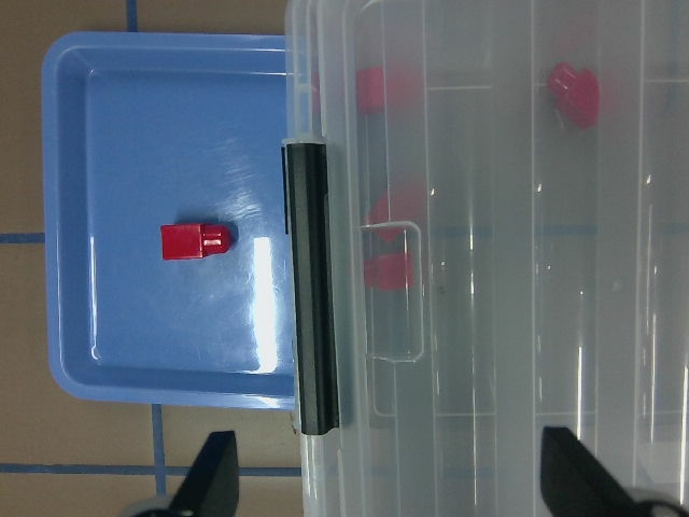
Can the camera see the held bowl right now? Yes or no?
no
